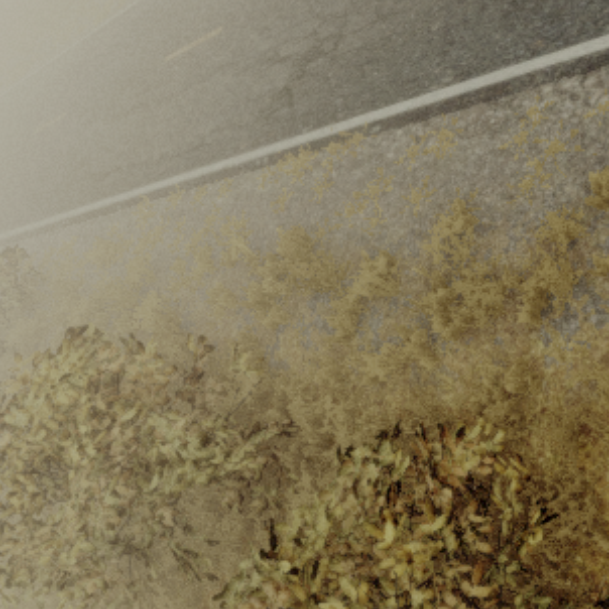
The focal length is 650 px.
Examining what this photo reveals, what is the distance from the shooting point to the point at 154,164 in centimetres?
1378

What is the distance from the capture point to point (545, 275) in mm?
6040

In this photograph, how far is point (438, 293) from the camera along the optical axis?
6.97 metres

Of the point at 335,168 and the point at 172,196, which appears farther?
the point at 172,196

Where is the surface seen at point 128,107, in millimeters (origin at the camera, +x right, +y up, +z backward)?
(-4272, 4866, -15816)

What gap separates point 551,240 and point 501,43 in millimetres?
3001

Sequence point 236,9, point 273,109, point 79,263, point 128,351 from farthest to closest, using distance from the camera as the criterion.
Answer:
1. point 79,263
2. point 236,9
3. point 273,109
4. point 128,351

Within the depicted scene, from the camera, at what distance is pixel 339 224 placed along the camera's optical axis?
910 centimetres

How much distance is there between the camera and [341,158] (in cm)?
961

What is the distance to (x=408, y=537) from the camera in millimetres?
4392

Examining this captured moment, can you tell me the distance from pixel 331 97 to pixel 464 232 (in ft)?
12.6

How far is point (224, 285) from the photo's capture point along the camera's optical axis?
35.0 ft

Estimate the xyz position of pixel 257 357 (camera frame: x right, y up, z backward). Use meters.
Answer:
(-0.64, -0.72, -9.34)

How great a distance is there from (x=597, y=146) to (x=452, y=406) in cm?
322

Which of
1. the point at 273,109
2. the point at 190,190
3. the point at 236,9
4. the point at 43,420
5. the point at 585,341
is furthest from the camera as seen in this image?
the point at 236,9

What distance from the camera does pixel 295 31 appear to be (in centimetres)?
1145

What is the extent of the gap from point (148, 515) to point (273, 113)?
684 cm

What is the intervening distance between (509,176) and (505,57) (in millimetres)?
1676

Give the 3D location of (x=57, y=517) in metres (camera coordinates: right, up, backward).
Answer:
(-2.52, -2.16, -7.15)

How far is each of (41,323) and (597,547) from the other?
12.2 meters

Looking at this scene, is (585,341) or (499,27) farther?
(499,27)

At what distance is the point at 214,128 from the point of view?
1242cm

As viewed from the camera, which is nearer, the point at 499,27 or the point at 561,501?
the point at 561,501
